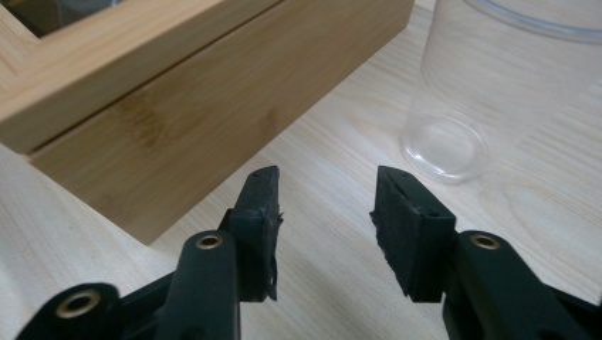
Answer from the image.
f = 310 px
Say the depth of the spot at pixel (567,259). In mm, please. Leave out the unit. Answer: 139
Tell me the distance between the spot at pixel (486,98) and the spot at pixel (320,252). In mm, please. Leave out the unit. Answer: 92
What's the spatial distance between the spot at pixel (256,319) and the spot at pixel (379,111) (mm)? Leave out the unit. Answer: 134
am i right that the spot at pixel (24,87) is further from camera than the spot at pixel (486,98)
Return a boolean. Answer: false
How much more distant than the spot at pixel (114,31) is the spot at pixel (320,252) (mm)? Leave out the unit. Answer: 53
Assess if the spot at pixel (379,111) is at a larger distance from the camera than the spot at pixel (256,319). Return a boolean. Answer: true
